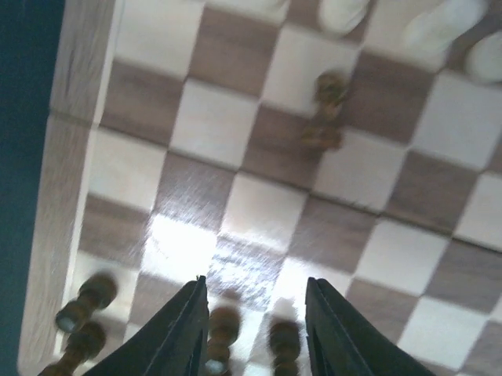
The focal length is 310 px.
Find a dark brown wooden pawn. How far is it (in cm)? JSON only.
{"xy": [98, 290], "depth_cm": 13.6}
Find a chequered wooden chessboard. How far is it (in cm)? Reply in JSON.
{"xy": [206, 186], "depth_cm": 13.0}
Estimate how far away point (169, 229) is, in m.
0.14
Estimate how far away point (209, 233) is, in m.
0.13
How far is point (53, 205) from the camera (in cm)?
13.8
